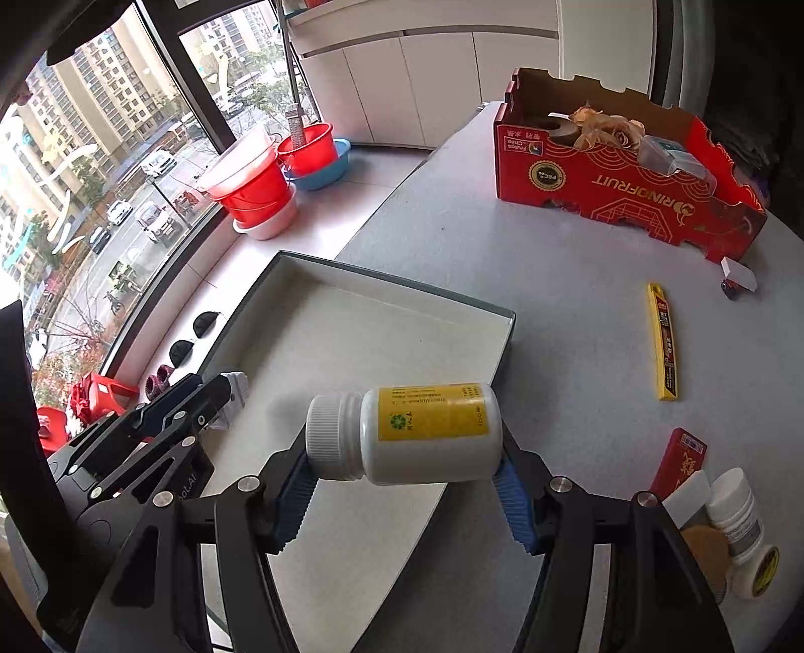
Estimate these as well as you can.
I'm trying to tell which is farther from the camera, the yellow label at pixel (417, 432) or the grey table at pixel (578, 312).
The grey table
how far the grey table at pixel (578, 312) from the yellow label at pixel (417, 432)
18.2 cm
What's the overall length of the yellow label at pixel (417, 432)?
3.3 cm
